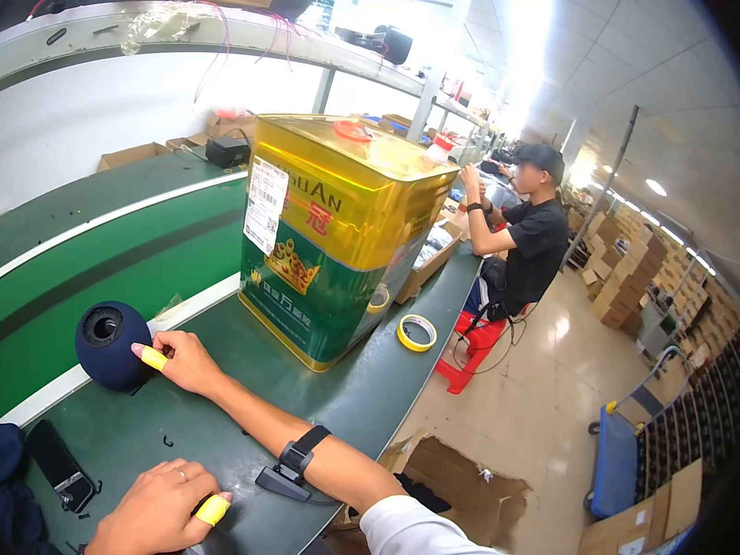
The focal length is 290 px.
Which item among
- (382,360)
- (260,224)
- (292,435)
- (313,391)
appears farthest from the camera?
(382,360)

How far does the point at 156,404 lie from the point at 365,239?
389 millimetres

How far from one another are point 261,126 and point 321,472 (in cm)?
44.1

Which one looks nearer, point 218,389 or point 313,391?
point 218,389

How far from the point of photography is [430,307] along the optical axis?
0.697m

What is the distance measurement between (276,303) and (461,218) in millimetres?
1071

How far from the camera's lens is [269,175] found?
328 mm

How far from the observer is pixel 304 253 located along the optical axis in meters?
0.346

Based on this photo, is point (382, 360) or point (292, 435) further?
point (382, 360)

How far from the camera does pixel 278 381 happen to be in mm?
434

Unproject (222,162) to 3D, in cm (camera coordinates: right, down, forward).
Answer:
(-56.9, -45.0, 93.7)

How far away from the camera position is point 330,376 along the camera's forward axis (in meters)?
0.473

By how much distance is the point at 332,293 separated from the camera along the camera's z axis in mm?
351

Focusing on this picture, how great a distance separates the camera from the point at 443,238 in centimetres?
79.9

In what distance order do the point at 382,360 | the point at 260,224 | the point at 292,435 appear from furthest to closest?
the point at 382,360
the point at 260,224
the point at 292,435

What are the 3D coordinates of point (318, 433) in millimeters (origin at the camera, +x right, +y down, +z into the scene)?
(-63, 203, 323)

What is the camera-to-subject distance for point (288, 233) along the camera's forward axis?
349 mm

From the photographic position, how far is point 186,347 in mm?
331

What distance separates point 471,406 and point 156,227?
1675 millimetres

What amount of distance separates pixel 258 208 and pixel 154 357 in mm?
259

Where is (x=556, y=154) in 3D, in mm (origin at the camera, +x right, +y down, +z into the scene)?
(807, -506, 931)

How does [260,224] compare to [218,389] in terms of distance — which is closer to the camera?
[218,389]

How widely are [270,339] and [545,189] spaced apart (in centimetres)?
112.1
